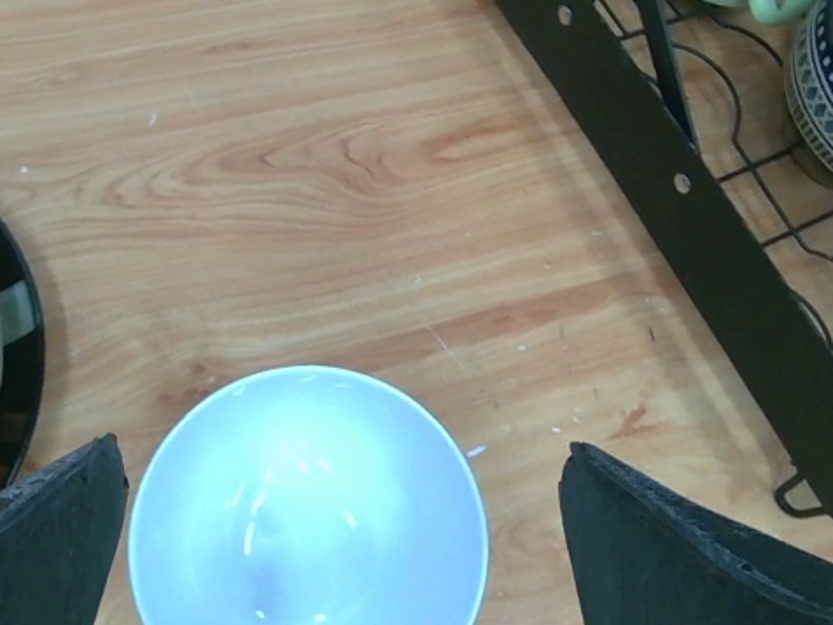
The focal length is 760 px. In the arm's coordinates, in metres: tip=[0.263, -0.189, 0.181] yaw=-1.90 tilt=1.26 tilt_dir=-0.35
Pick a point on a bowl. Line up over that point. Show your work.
Bowl: at (312, 541)
Spot straight below the gripper: (308, 556)
Offset right in the picture ~ 0.001 m
Offset up in the picture ~ 0.006 m
Picture right, in the arm's axes = (cos(yaw), sin(yaw)) = (cos(-1.90), sin(-1.90)) = (-0.323, -0.946)
Picture up, in the arm's axes = (-sin(yaw), cos(yaw)) = (0.946, -0.323)
Move = offset right * picture right + offset up * picture up = 0.001 * (-0.323, -0.946) + 0.006 * (0.946, -0.323) = (0.005, -0.003) m
New position = tip + move = (0.263, -0.189) + (0.005, -0.003) = (0.268, -0.192) m
Distance to move = sqrt(0.005**2 + (-0.003)**2) = 0.006 m
Lined up already (within 0.02 m)? 0.006 < 0.02, so yes
